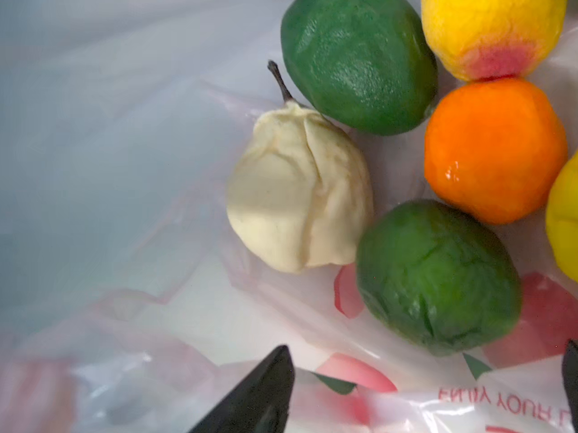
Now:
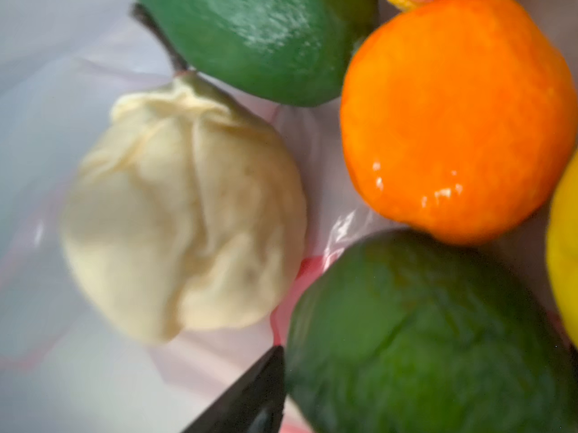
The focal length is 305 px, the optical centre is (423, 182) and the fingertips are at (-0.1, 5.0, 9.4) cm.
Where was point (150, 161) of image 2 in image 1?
[284, 144]
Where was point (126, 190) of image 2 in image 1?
[274, 160]
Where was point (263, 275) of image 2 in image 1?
[355, 215]
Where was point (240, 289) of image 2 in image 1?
[343, 220]
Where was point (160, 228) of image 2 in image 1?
[296, 176]
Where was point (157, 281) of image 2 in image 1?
[297, 209]
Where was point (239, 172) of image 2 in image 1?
[333, 144]
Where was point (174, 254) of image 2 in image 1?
[306, 191]
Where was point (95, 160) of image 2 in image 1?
[252, 151]
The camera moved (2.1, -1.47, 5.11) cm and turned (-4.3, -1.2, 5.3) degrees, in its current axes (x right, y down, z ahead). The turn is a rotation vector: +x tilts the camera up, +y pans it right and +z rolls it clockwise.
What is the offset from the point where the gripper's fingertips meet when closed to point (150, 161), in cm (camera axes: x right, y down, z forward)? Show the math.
In image 1: (284, 144)
Lens distortion: small
Without the rotation = (284, 144) rotated by (4.3, 1.2, -5.3) degrees = (286, 134)
Disparity in x = 286 - 150 = 136 px
Pixels from centre = 286 - 423 = -137 px
Depth = (focal length × move right - pixels from centre × move ahead) / disparity = (305 × 2.1 - (-137) × 5.11) / 136 = (640.5 - (-700.07)) / 136 = 1340.57 / 136 = 9.9 cm
Right of the camera = (x - centre x) × depth / focal length = (150 - 423) × 9.9 / 305 = -8.9 cm
Down from the camera = (y - centre y) × depth / focal length = (161 - 182) × 9.9 / 305 = -0.7 cm
Offset = (right, down, depth) - fingertips = (-8.9, -0.7, 9.9) - (-0.1, 5.0, 9.4) = (-8.8, -5.7, 0.5) cm
Would closing now pinch that exact spot? no
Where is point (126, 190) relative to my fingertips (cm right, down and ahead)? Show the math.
In image 1: (274, 160)
Lens distortion: small
Without the rotation = (274, 160) rotated by (4.3, 1.2, -5.3) degrees = (278, 151)
Disparity in x = 278 - 126 = 152 px
Pixels from centre = 278 - 423 = -145 px
Depth = (focal length × move right - pixels from centre × move ahead) / disparity = (305 × 2.1 - (-145) × 5.11) / 152 = (640.5 - (-740.95)) / 152 = 1381.45 / 152 = 9.1 cm
Right of the camera = (x - centre x) × depth / focal length = (126 - 423) × 9.1 / 305 = -8.9 cm
Down from the camera = (y - centre y) × depth / focal length = (190 - 182) × 9.1 / 305 = 0.2 cm
Offset = (right, down, depth) - fingertips = (-8.9, 0.2, 9.1) - (-0.1, 5.0, 9.4) = (-8.8, -4.8, -0.3) cm
Would closing now pinch that exact spot? no
